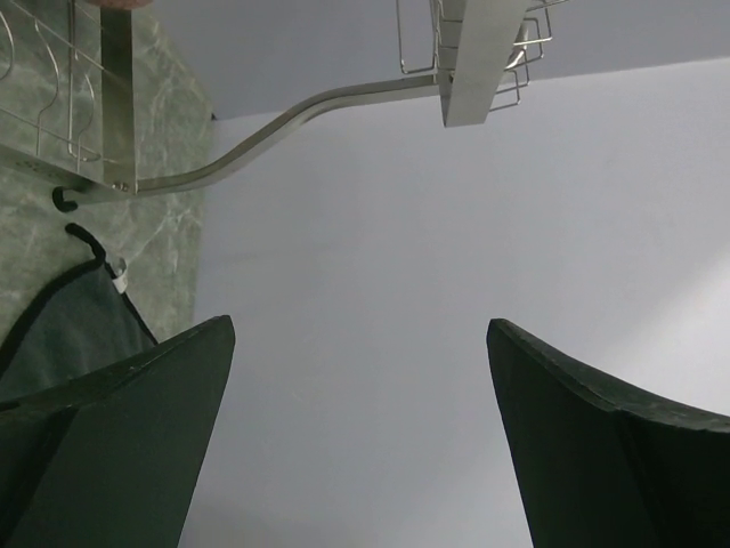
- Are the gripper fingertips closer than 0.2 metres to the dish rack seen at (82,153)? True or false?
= false
